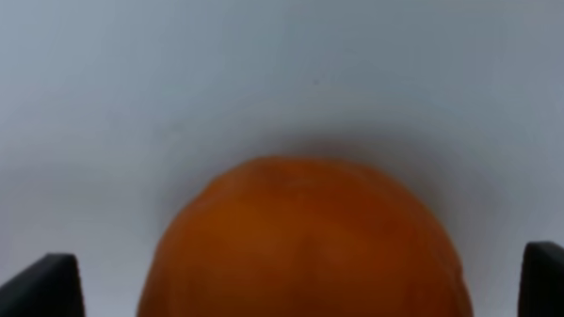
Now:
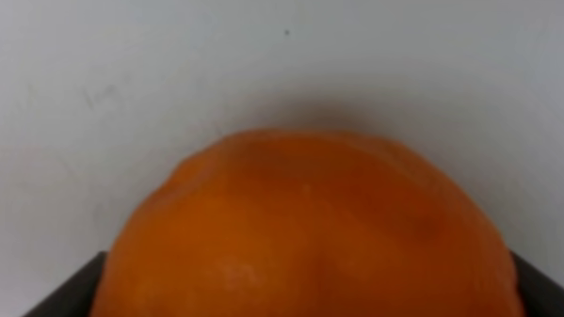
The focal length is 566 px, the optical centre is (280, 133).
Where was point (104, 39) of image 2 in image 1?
[174, 90]
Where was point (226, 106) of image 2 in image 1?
[266, 143]
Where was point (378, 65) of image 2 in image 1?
[387, 112]
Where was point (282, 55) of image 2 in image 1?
[311, 104]
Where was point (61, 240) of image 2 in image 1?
[133, 248]
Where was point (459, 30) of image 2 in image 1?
[453, 86]
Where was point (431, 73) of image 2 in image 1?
[430, 120]
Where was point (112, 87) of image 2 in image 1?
[178, 127]
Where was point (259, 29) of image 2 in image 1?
[294, 83]
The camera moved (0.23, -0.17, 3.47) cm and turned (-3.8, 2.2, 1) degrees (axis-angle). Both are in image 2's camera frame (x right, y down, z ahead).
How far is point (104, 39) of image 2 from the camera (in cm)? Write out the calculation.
Match in image 1: (174, 90)
Lens distortion: small
Without the rotation = (174, 90) rotated by (3.8, -2.2, -1) degrees = (149, 54)
Parallax in x = 149 - 104 = 45 px
Pixels from centre = 149 - 280 = -131 px
Depth = (focal length · move right - pixels from centre · move ahead) / parallax = (566 · 0.23 - (-131) · 3.47) / 45 = (130.18 - (-454.57)) / 45 = 584.75 / 45 = 13.0 cm
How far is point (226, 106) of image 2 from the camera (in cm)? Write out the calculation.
Match in image 1: (266, 143)
Lens distortion: small
Without the rotation = (266, 143) rotated by (3.8, -2.2, -1) degrees = (244, 106)
Parallax in x = 244 - 226 = 18 px
Pixels from centre = 244 - 280 = -36 px
Depth = (focal length · move right - pixels from centre · move ahead) / parallax = (566 · 0.23 - (-36) · 3.47) / 18 = (130.18 - (-124.92)) / 18 = 255.1 / 18 = 14.2 cm
